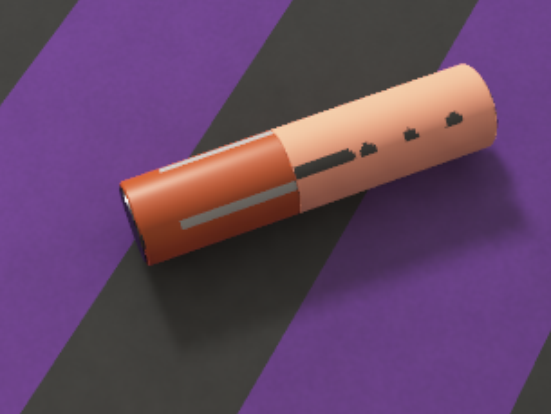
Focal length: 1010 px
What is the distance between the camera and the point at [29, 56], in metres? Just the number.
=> 0.134
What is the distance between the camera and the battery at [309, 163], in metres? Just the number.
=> 0.117
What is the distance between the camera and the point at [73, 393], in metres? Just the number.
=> 0.115
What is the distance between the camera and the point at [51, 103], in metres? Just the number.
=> 0.131
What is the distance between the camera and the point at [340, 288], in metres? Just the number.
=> 0.122
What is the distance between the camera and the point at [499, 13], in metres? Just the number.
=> 0.139
